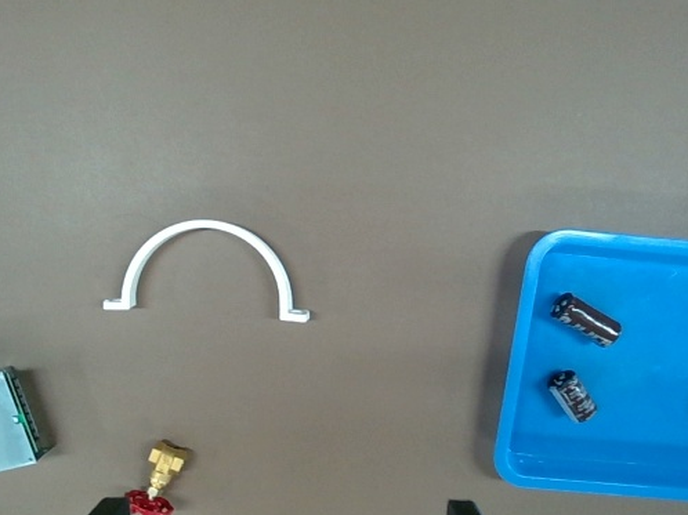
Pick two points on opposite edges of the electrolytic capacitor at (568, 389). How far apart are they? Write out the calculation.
Physical size: about 5.5 cm
Edges: (556, 373), (589, 419)
Size in pixels = sqrt((589 - 556)^2 + (419 - 373)^2) = 57 px
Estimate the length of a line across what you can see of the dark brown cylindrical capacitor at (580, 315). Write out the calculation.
Physical size: about 6.7 cm
Edges: (555, 301), (617, 338)
Size in pixels = sqrt((617 - 555)^2 + (338 - 301)^2) = 72 px
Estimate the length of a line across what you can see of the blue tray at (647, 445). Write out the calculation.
Physical size: about 26.2 cm
Edges: (625, 495), (646, 238)
Size in pixels = sqrt((646 - 625)^2 + (495 - 238)^2) = 258 px
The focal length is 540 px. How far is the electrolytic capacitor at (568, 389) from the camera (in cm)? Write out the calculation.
Depth = focal length * physical size / size in pixels = 540 * 5.5 / 57 = 52.1 cm
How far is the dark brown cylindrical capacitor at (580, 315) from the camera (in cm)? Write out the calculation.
Depth = focal length * physical size / size in pixels = 540 * 6.7 / 72 = 50.2 cm
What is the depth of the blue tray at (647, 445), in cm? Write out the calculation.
Depth = focal length * physical size / size in pixels = 540 * 26.2 / 258 = 54.8 cm
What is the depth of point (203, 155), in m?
0.512
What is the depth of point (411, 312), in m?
0.543
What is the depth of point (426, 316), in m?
0.545
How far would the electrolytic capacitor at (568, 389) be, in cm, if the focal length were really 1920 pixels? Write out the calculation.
Depth = focal length * physical size / size in pixels = 1920 * 5.5 / 57 = 185.3 cm
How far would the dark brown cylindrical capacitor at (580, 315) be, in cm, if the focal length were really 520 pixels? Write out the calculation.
Depth = focal length * physical size / size in pixels = 520 * 6.7 / 72 = 48.4 cm
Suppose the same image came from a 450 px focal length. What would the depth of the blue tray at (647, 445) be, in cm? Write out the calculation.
Depth = focal length * physical size / size in pixels = 450 * 26.2 / 258 = 45.7 cm
